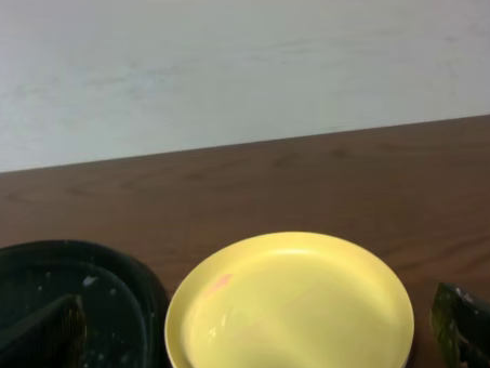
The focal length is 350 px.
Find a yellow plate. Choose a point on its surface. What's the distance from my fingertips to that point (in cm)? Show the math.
Where the fingertips would meet: pixel (247, 319), depth ≈ 9.5 cm
Yellow plate: pixel (290, 311), depth ≈ 29.1 cm
Forward = object depth - fingertip depth = 29.1 - 9.5 = 19.6 cm
Right of the fingertips ≈ 3.6 cm
Down from the fingertips ≈ 6.6 cm
Straight-line distance = √(forward² + right² + down²) = √(19.6² + 3.6² + 6.6²) = 21.0 cm
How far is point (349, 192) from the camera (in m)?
0.446
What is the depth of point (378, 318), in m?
0.269
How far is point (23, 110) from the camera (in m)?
0.602
